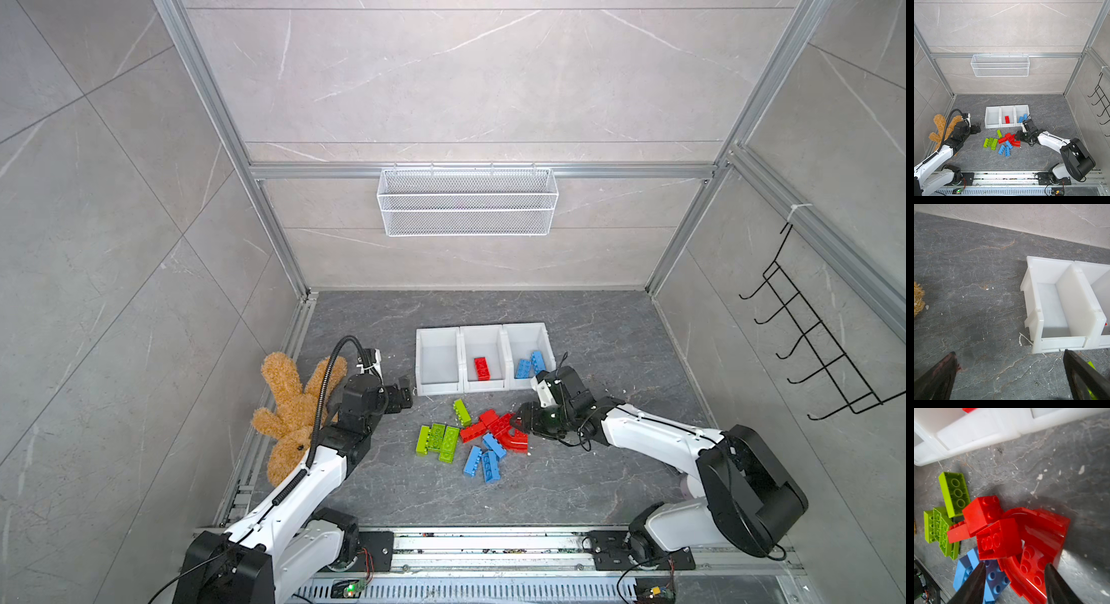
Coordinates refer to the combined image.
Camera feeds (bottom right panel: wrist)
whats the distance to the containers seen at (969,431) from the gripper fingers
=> The containers seen at (969,431) lies roughly 5.0in from the fingertips.
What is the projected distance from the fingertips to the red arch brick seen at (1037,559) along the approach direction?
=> Moving straight along its axis, the tool tip reaches the level of the red arch brick seen at (1037,559) after 0.3in.
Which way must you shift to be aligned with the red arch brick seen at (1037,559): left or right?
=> The red arch brick seen at (1037,559) is positioned to the gripper's right.
